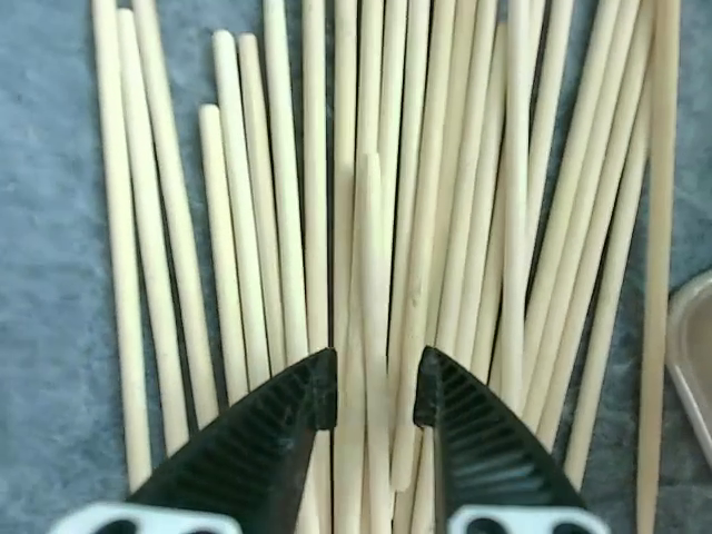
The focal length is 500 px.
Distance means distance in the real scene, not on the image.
Give an estimate of the distance between the point at [126, 196] and the point at [235, 412].
0.065 m.

Which is further off, the point at [241, 171] or the point at [235, 412]?
The point at [241, 171].

Along the viewing direction, how far away is the point at [350, 316]?
0.136 m.

please estimate depth for the point at [172, 30]
0.132 m.

Tell me how far into the scene the point at [126, 196] sits, measured from the camera.
0.128 m.

Taking the point at [207, 465] as the closer one, how much farther is the point at [398, 406]?
0.050 m.

